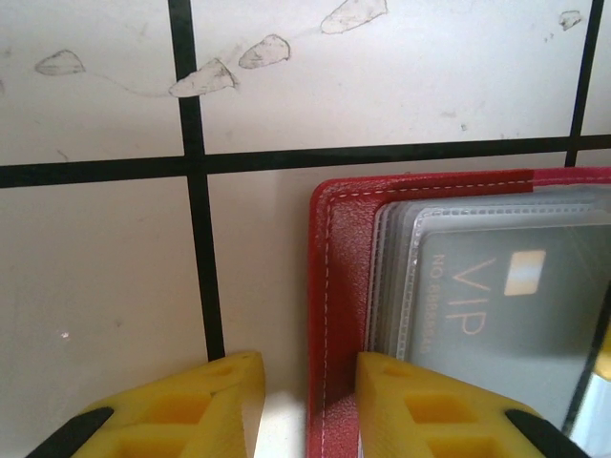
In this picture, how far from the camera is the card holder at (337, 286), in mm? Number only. 86
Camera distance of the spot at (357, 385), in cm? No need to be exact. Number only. 9
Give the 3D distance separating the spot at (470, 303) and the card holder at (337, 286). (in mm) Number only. 31
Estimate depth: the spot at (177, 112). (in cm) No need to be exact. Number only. 7
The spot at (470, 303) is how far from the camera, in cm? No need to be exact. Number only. 9
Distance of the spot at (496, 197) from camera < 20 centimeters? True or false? true
